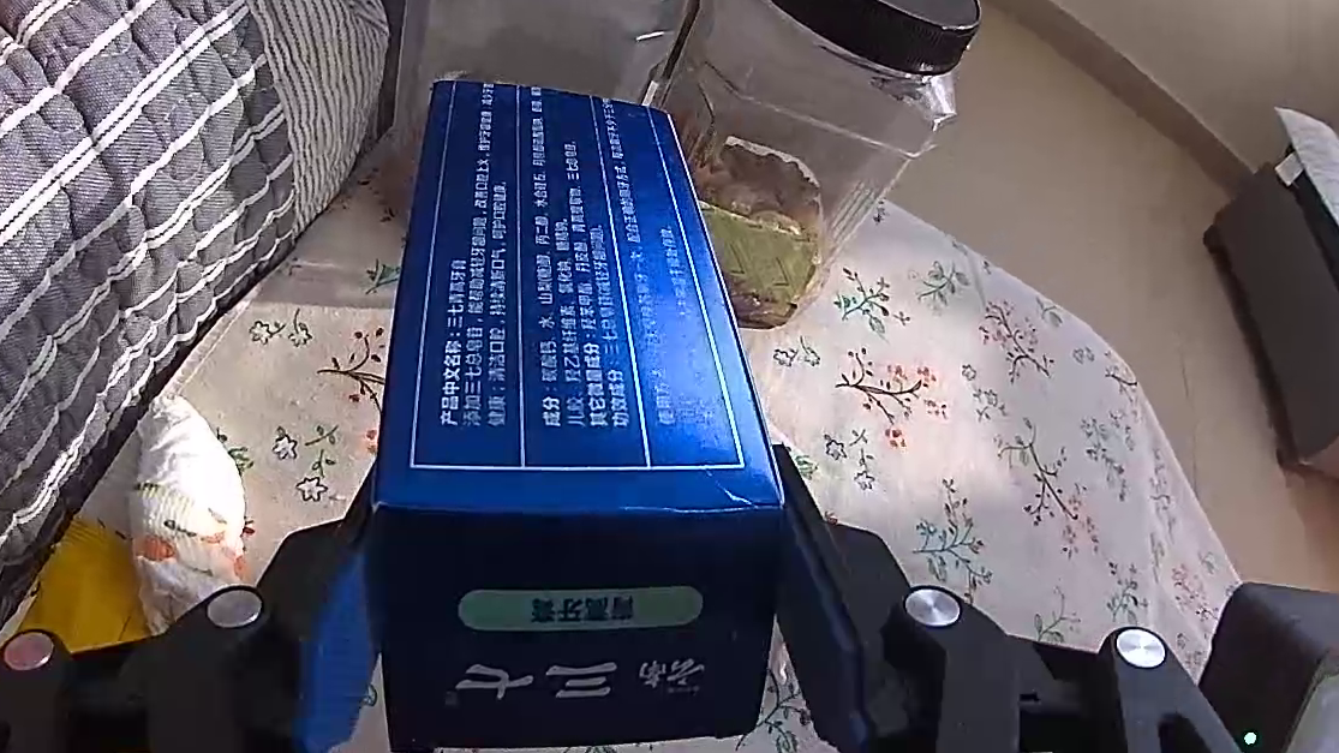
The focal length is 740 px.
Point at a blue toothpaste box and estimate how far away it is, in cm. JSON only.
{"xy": [575, 531], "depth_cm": 9.1}
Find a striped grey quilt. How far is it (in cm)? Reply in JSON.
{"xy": [55, 119], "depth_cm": 15.7}
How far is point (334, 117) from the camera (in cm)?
25.6
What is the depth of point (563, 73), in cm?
23.7
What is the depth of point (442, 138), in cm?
15.5
